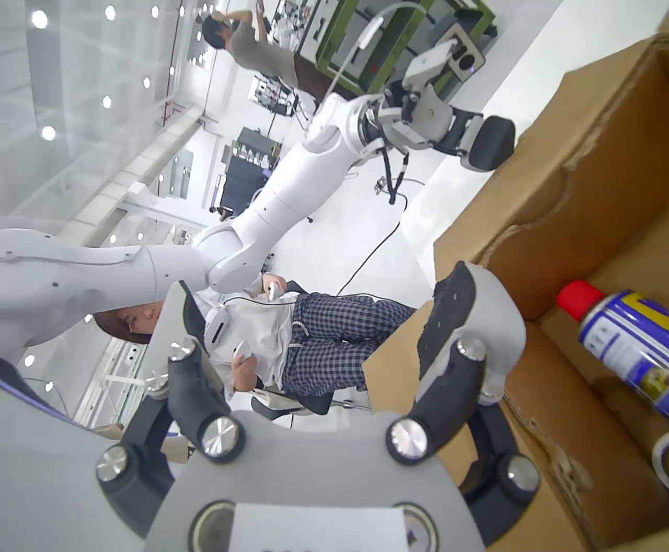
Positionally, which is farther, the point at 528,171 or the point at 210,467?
the point at 528,171

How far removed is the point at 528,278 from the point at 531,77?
0.339 meters

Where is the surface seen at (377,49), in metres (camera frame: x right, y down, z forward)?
(0.317, -1.201, 1.303)

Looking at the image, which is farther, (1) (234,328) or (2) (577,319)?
(1) (234,328)

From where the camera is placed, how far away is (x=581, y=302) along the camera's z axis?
7.90 inches

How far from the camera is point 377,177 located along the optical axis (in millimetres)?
1967

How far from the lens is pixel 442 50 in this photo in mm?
184

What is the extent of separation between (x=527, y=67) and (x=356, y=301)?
28.10 inches

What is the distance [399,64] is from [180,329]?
1.810 meters

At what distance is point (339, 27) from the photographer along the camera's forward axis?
1.132 meters

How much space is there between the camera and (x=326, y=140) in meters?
0.347

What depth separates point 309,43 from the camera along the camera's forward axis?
4.399ft

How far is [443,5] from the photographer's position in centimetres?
112.8

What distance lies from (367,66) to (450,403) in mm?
1788

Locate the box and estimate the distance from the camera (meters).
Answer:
[575,173], 0.158 meters

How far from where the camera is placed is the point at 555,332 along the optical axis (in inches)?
10.00

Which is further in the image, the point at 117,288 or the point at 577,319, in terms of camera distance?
the point at 117,288

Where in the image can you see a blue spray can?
(621, 340)

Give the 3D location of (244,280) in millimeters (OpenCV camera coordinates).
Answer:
(-128, 23, 421)
